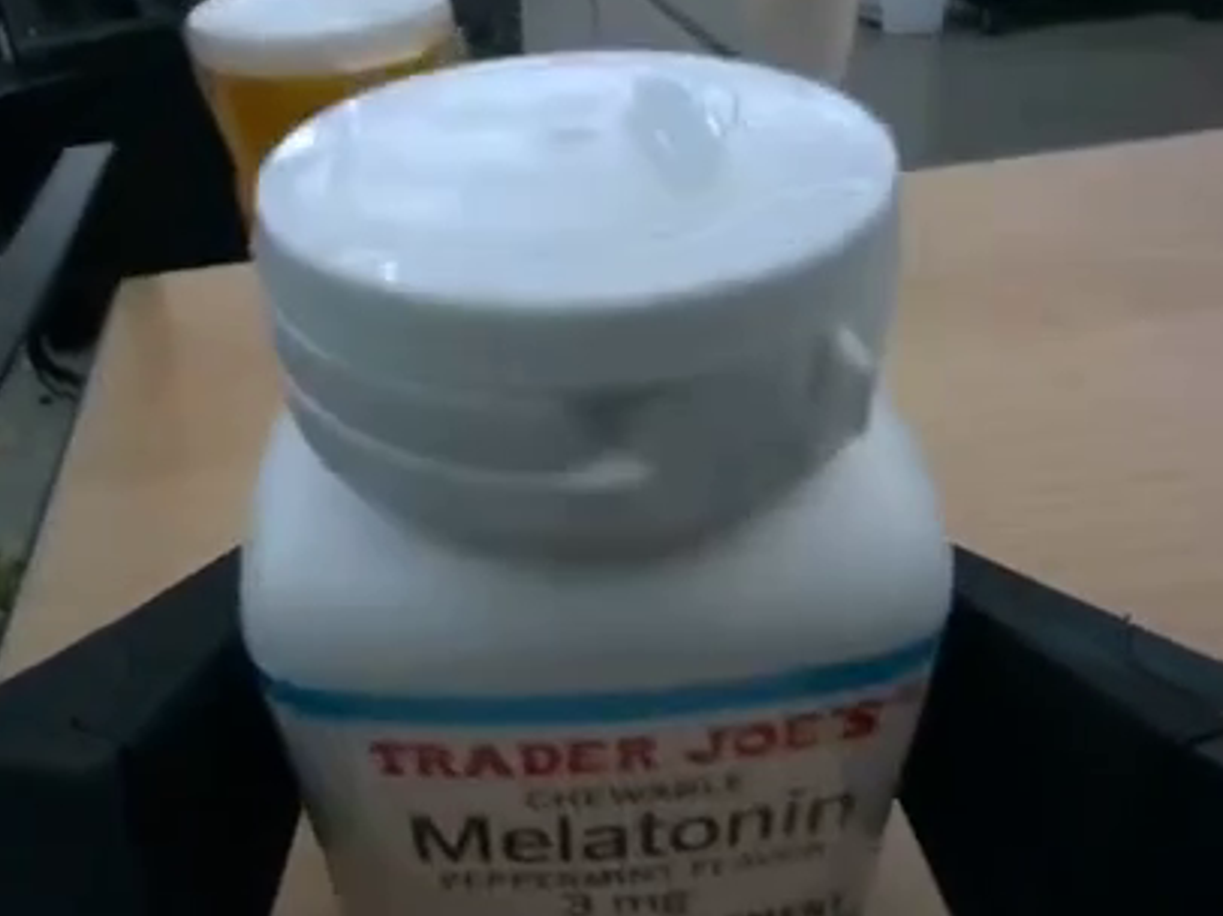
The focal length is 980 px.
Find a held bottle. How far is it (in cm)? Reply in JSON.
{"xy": [597, 528], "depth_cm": 6.3}
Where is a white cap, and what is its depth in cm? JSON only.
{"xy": [585, 438], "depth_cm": 6.0}
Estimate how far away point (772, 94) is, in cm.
7.5
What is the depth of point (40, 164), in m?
1.871
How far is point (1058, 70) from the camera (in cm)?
292.5
